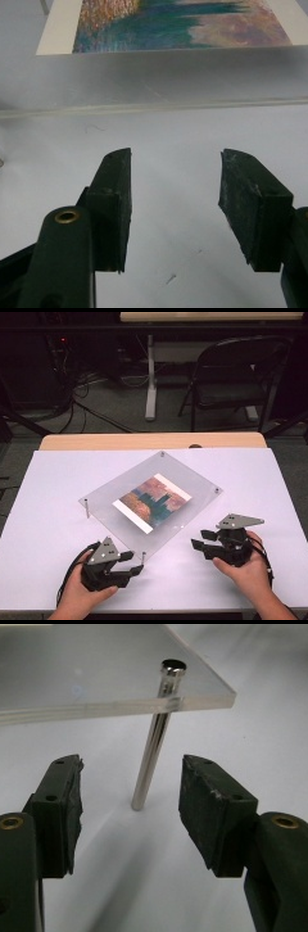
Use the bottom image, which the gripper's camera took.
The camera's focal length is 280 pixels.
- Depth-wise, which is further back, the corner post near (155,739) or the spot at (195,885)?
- the spot at (195,885)
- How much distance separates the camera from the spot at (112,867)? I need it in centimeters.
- 11.7 centimeters
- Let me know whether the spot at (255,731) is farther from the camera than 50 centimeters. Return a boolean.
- false
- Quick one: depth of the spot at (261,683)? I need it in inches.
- 8.6 inches
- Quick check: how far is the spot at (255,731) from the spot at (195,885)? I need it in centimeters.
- 11.0 centimeters
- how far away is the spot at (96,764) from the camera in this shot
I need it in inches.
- 5.7 inches
